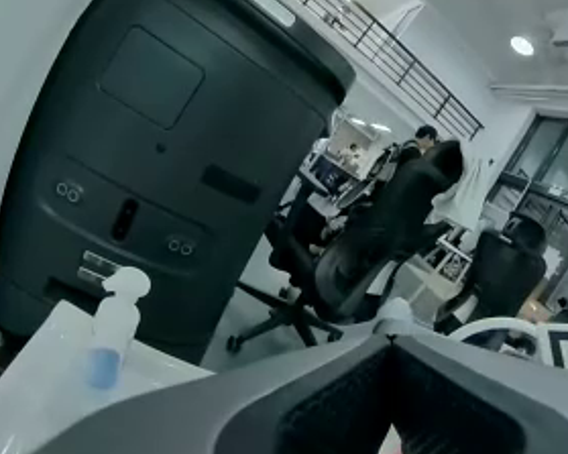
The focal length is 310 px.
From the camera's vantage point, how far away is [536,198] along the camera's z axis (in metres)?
4.298

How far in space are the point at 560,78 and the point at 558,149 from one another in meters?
1.438

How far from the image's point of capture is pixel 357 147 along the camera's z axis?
5.463 metres

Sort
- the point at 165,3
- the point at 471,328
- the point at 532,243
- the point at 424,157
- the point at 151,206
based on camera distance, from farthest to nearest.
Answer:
the point at 532,243 > the point at 424,157 > the point at 151,206 > the point at 165,3 > the point at 471,328

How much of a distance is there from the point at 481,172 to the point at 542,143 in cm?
578.1

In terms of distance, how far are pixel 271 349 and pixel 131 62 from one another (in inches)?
46.23

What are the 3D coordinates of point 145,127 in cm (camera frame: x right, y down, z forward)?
(-24.3, -16.1, 52.5)

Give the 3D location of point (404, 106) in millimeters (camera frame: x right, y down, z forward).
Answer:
(2248, -2366, 5378)

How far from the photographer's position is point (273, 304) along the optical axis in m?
1.440

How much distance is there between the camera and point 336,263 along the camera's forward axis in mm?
1083

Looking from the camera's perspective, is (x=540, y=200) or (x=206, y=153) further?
(x=540, y=200)

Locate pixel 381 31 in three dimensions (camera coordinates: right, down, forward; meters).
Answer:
(1.590, -3.615, 4.772)

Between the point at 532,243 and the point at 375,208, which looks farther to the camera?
the point at 532,243

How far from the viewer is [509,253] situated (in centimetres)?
122.4

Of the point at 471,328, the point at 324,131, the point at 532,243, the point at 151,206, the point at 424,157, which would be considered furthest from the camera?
the point at 532,243

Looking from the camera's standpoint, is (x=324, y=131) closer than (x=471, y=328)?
No

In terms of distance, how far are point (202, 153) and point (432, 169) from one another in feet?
2.332

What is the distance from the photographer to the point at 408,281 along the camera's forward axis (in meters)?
2.801

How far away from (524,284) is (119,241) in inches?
60.77

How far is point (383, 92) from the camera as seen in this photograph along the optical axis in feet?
17.211

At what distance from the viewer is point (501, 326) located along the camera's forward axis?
1.060 feet

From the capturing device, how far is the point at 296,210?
3.866 ft

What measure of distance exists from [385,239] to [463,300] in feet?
2.598
